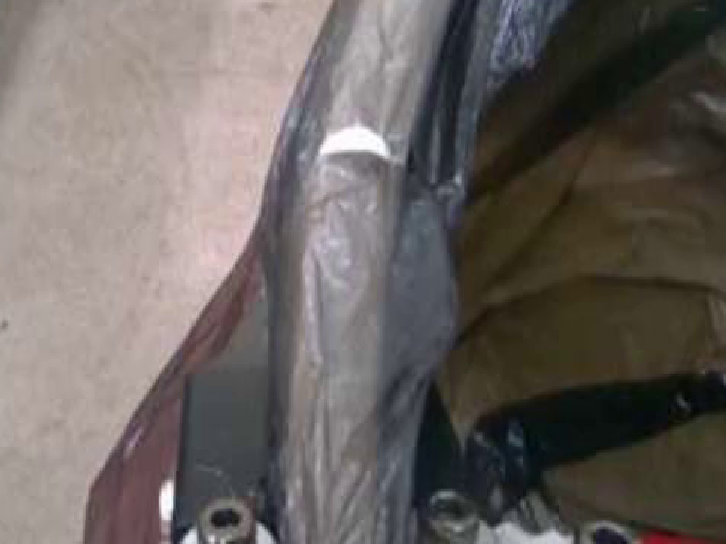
### What's the depth of pixel <46, 428> in this frame? Report lengths in meters. Reply in plain English.
Estimated at 0.524 m.

### What's the camera depth reading for pixel <87, 128>? Report lengths in meters. Reply in plain English.
That's 0.680 m.

### Say the depth of pixel <187, 50>. Report lengths in meters. Reply in plain English.
I'd say 0.757 m.

### From the camera's point of view, is pixel <185, 31> or pixel <53, 247> farther away? Reply in plain English.
Pixel <185, 31> is further away.

### how far apart pixel <187, 50> and pixel <87, 128>
Report lengths in meters. Reply in plain English.
I get 0.130 m.

